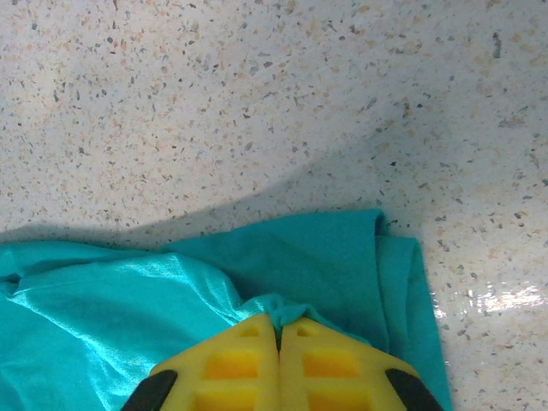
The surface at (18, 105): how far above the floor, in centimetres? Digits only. 0.0
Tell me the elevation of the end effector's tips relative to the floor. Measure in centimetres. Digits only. 5.5
